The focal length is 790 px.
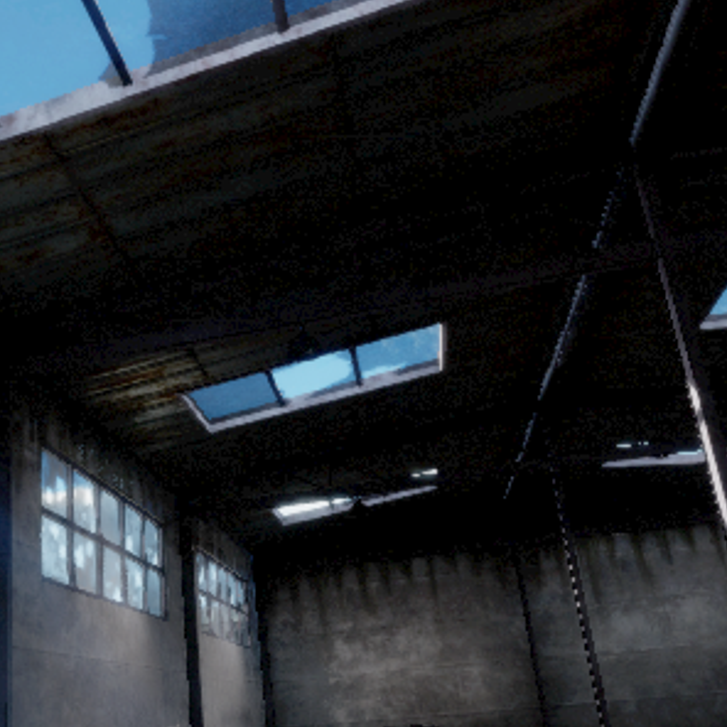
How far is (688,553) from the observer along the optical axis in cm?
2369

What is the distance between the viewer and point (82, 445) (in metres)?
12.1

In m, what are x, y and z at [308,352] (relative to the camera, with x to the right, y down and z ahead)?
(-0.72, -0.08, 9.56)

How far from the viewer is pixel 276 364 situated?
504 inches

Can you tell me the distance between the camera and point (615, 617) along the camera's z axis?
907 inches

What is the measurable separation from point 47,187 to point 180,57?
1896mm

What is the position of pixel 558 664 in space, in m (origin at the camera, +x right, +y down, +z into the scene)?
(5.51, 8.75, 22.59)

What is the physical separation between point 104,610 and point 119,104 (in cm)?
783

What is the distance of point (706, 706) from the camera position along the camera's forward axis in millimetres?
21932

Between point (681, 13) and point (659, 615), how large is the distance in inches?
739

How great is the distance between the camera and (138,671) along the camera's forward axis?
41.4 feet

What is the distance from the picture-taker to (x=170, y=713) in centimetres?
1385

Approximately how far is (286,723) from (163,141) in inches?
763

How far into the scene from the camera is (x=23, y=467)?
9.89 m

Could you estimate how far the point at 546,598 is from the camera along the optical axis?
23396 mm

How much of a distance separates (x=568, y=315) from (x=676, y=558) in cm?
1295

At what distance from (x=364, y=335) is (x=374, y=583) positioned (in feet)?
43.7

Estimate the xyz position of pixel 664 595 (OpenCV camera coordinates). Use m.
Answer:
(8.41, 6.79, 23.23)

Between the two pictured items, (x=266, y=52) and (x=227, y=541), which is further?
(x=227, y=541)
